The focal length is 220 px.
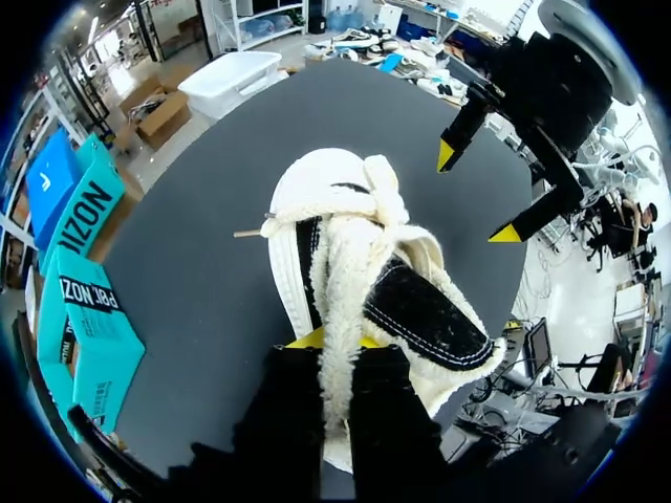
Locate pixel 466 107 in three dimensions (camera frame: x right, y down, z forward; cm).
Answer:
(11.5, -12.5, 14.5)

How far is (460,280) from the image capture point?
11.75 inches

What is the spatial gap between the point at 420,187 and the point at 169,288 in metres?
0.445

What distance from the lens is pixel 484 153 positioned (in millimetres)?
399

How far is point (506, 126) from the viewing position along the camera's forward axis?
81.2 cm

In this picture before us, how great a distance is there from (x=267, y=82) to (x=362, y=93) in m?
0.404

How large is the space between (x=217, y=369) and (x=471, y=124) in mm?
411

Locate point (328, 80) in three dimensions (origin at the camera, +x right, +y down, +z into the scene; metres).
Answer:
(-0.023, -0.426, 0.451)

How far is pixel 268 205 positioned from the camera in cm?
32.1

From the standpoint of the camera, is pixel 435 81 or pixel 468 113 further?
pixel 435 81

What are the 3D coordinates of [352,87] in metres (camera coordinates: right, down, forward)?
(0.037, -0.390, 0.441)

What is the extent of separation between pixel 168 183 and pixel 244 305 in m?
0.296

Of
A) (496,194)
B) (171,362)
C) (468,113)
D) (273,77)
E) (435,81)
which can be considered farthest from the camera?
(435,81)

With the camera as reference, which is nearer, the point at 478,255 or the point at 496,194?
the point at 478,255

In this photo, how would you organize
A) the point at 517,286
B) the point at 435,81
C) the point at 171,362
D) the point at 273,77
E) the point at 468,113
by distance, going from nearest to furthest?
the point at 468,113 < the point at 171,362 < the point at 517,286 < the point at 273,77 < the point at 435,81

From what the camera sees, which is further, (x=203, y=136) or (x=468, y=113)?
(x=203, y=136)

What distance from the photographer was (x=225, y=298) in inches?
10.76

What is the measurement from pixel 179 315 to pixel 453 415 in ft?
1.448

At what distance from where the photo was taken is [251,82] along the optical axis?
543 millimetres

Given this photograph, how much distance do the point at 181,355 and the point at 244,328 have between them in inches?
4.83

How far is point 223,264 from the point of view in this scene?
288 mm

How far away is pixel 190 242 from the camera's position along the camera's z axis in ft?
0.968

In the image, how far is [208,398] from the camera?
0.222 meters
